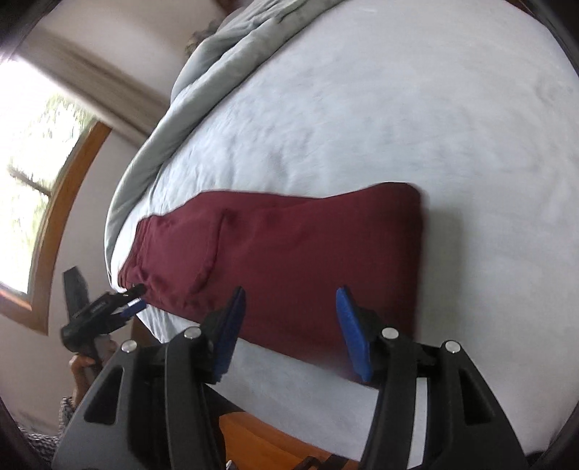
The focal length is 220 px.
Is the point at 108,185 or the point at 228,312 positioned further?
the point at 108,185

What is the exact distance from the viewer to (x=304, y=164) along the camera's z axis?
0.314m

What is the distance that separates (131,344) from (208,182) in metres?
0.429

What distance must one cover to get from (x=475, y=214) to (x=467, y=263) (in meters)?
0.048

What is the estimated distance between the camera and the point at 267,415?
0.634ft

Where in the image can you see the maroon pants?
[290, 246]

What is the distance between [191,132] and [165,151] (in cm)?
11.6

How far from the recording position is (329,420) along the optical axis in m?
0.160

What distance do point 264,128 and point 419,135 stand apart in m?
0.316

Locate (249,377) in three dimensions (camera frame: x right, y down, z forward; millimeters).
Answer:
(-52, 168, 227)

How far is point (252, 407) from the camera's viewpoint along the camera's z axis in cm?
20.8

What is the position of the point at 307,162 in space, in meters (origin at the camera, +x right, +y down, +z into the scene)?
(0.023, -0.110, 0.313)

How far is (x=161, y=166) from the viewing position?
0.667 m

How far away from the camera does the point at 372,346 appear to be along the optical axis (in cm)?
7.2

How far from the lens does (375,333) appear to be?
0.078 metres

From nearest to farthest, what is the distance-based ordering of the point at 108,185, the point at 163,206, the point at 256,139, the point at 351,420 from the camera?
1. the point at 351,420
2. the point at 256,139
3. the point at 163,206
4. the point at 108,185

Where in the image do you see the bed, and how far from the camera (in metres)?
[398, 109], 0.257 metres

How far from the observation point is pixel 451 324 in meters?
0.137

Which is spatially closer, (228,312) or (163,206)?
(228,312)
